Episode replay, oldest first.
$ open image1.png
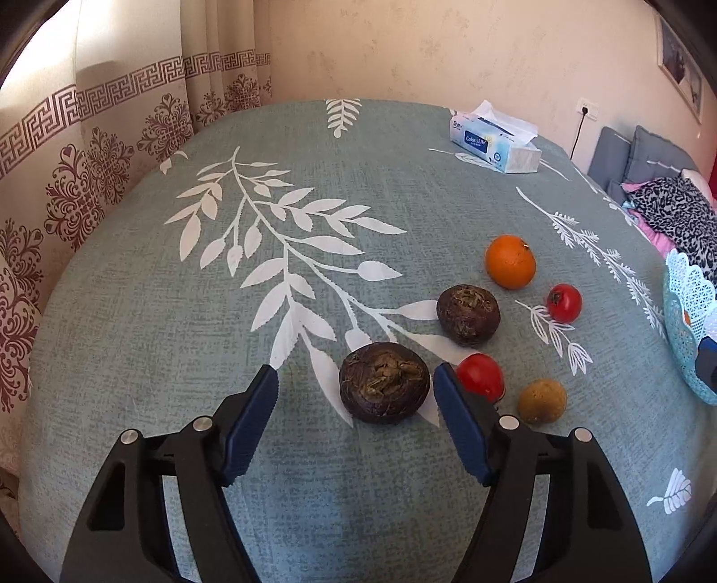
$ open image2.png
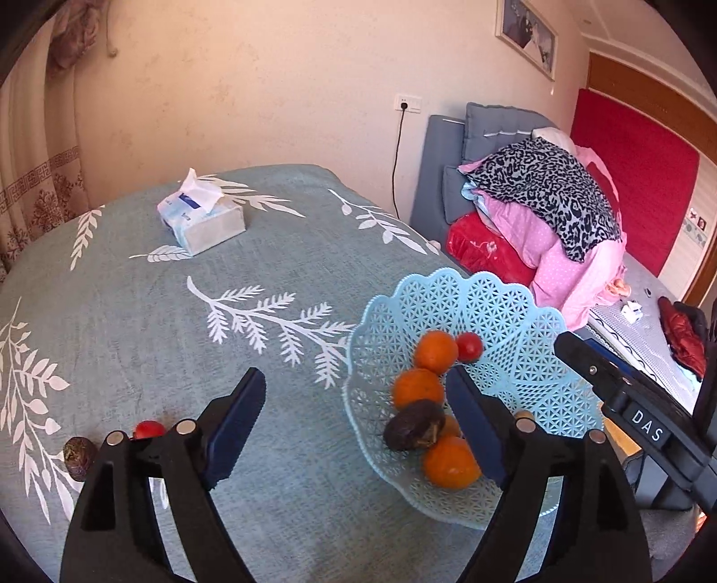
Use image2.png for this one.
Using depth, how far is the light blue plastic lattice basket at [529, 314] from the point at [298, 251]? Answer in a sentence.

As the crow flies, the light blue plastic lattice basket at [529, 314] to the point at [298, 251] is 28 centimetres.

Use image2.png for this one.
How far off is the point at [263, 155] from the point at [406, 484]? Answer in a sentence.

The vector from the point at [406, 484] to the point at [263, 155] has a length of 121 centimetres.

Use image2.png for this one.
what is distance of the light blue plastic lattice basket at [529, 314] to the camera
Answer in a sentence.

The z-distance from the camera to the light blue plastic lattice basket at [529, 314] is 23 centimetres.

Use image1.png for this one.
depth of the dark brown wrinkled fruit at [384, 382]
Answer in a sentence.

The camera sees the dark brown wrinkled fruit at [384, 382] at a depth of 11 centimetres.

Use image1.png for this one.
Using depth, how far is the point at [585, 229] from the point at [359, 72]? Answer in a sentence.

Going straight from the point at [585, 229] to the point at [359, 72] covers 100 centimetres.

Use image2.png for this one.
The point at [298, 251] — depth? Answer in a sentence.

The distance between the lens and the point at [298, 251] is 34 centimetres.

